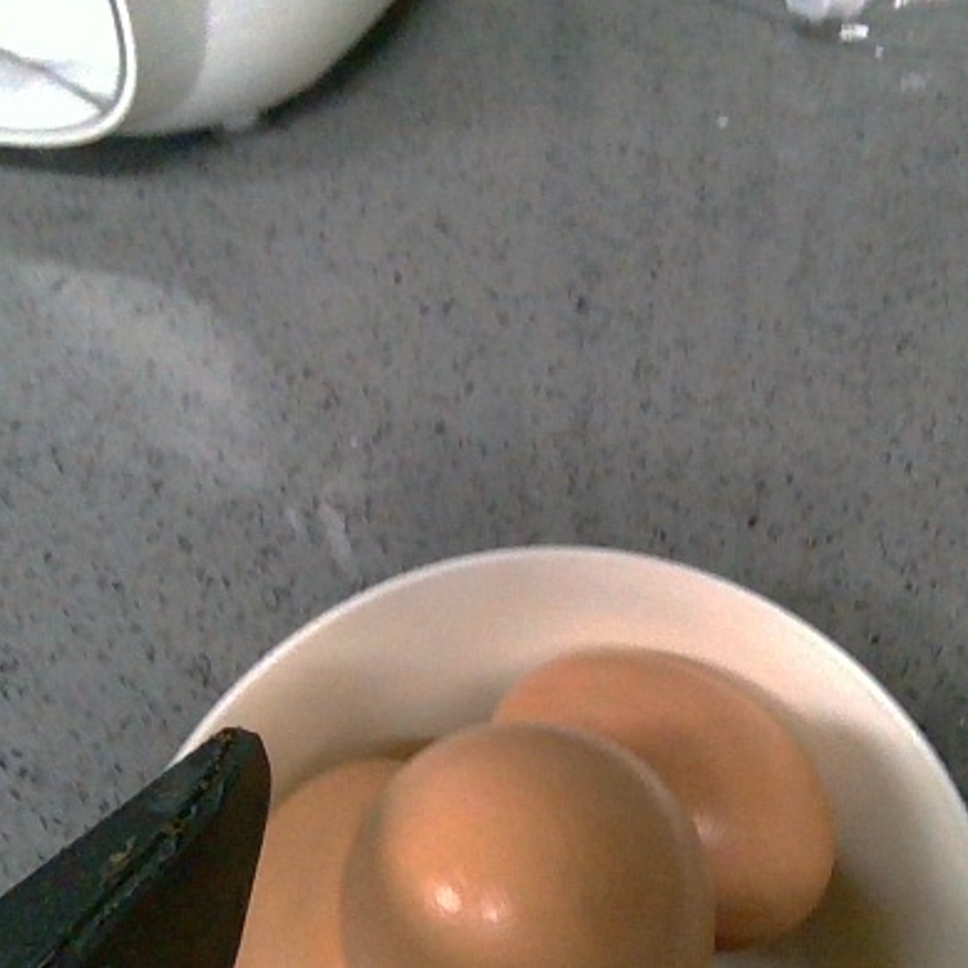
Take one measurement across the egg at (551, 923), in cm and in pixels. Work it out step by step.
Physical span ≈ 3.9 cm
Endpoints: (343, 923), (711, 923)
Apparent span = 711 - 343 = 368 px
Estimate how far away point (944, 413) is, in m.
0.23
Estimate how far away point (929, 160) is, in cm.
28.8
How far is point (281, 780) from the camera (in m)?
0.15
